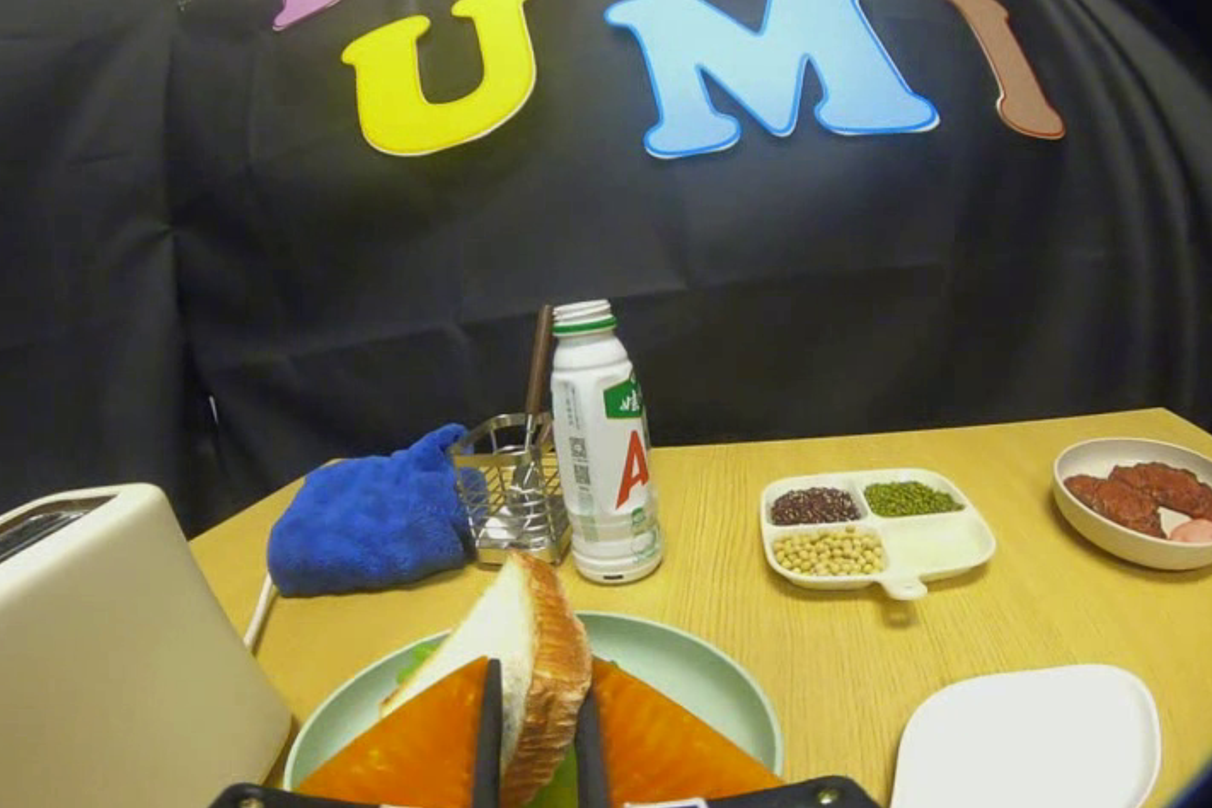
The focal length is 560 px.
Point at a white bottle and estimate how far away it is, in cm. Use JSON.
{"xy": [609, 444], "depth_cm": 33.9}
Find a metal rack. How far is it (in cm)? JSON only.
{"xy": [507, 490], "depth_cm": 39.9}
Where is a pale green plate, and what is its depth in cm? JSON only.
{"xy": [708, 674], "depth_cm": 22.2}
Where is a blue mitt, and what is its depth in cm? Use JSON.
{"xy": [369, 517], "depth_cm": 39.9}
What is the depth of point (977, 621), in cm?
21.8
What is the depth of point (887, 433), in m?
0.52
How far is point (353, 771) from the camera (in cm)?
8.1
